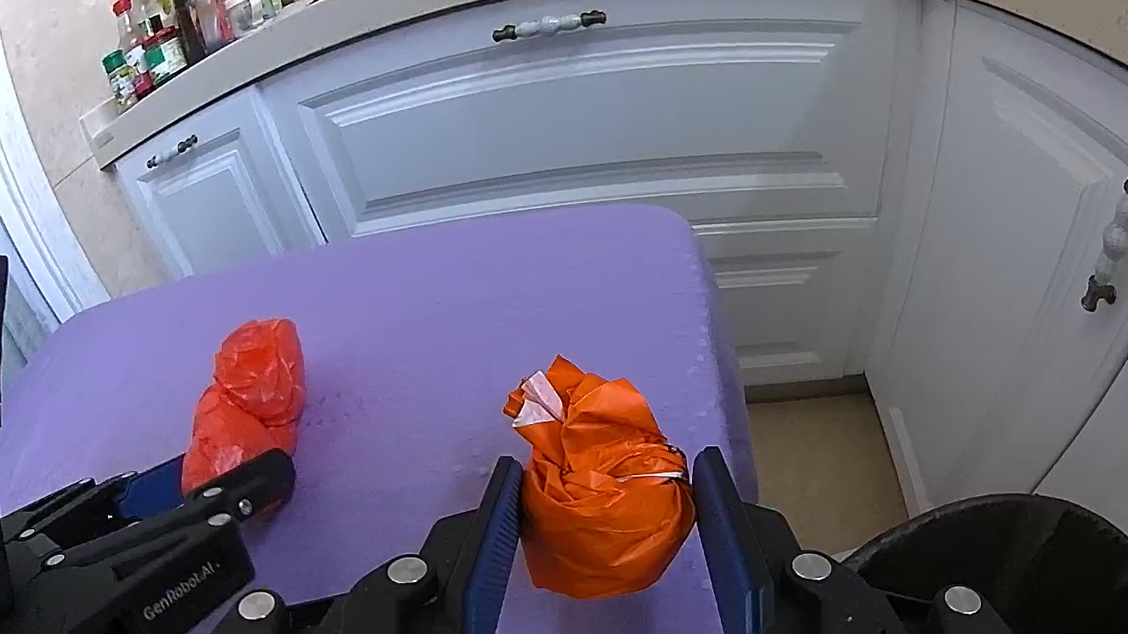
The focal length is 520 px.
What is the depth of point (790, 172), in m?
0.59
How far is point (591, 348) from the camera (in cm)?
21.4
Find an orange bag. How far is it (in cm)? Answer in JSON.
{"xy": [607, 504], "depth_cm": 10.0}
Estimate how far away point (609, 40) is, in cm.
48.9
